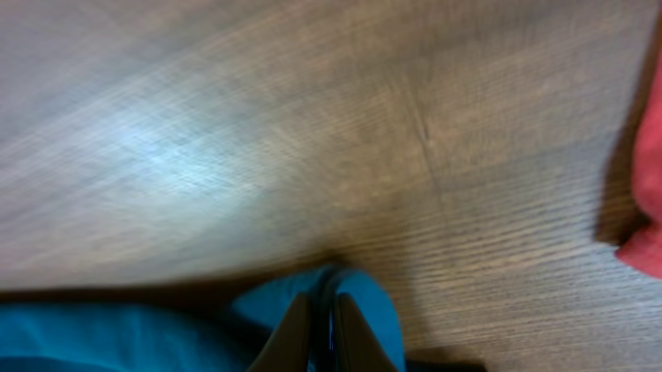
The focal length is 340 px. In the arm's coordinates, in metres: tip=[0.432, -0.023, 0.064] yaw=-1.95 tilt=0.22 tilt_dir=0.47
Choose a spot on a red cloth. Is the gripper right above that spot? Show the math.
Red cloth: pixel (639, 253)
Going straight down, the gripper lands at: (353, 216)
Error right in the image: about 0.114 m
Error up in the image: about -0.002 m
Image right, in the arm's axes = (cos(yaw), sin(yaw)) = (cos(-1.95), sin(-1.95)) = (-0.370, -0.929)
Image up, in the arm's axes = (-sin(yaw), cos(yaw)) = (0.929, -0.370)
Move = error right * image right + error up * image up = 0.114 * (-0.370, -0.929) + (-0.002) * (0.929, -0.370) = (-0.044, -0.105) m
New position = tip + move = (0.432, -0.023) + (-0.044, -0.105) = (0.388, -0.128) m
Distance to move = sqrt((-0.044)^2 + (-0.105)^2) = 0.114 m
Lined up (within 0.02 m)? 0.114 >= 0.02, so no
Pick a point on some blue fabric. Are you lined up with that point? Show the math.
Blue fabric: pixel (90, 337)
Going straight down, the gripper lands at: (353, 216)
Error right in the image: about -0.161 m
Error up in the image: about -0.089 m
Image right, in the arm's axes = (cos(yaw), sin(yaw)) = (cos(-1.95), sin(-1.95)) = (-0.370, -0.929)
Image up, in the arm's axes = (-sin(yaw), cos(yaw)) = (0.929, -0.370)
Move = error right * image right + error up * image up = -0.161 * (-0.370, -0.929) + (-0.089) * (0.929, -0.370) = (-0.023, 0.182) m
New position = tip + move = (0.432, -0.023) + (-0.023, 0.182) = (0.409, 0.159) m
Distance to move = sqrt((-0.023)^2 + 0.182^2) = 0.183 m
Lined up (within 0.02 m)? 0.183 >= 0.02, so no
